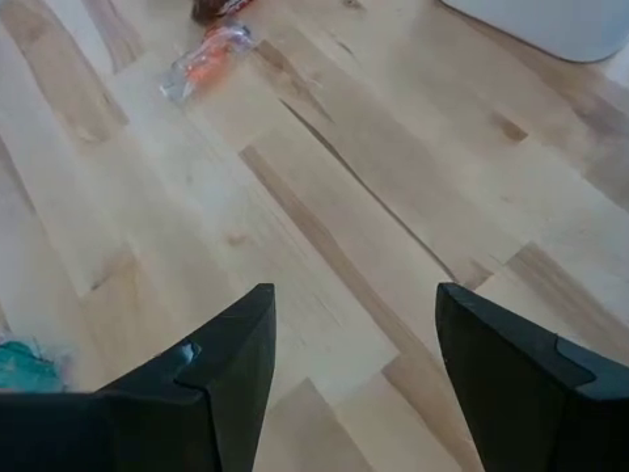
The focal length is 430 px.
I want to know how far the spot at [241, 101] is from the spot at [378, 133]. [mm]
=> roughly 97mm
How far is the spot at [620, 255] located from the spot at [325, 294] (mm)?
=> About 147mm apart.
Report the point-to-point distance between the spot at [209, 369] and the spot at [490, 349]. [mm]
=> Roughly 51mm in a straight line.
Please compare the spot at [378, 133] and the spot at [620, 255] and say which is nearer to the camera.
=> Going with the spot at [620, 255].
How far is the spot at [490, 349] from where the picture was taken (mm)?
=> It's about 79mm away.
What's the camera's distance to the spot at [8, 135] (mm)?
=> It's about 328mm away.
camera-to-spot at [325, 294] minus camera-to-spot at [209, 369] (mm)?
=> That's about 165mm.
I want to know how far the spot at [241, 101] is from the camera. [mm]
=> Looks like 287mm.
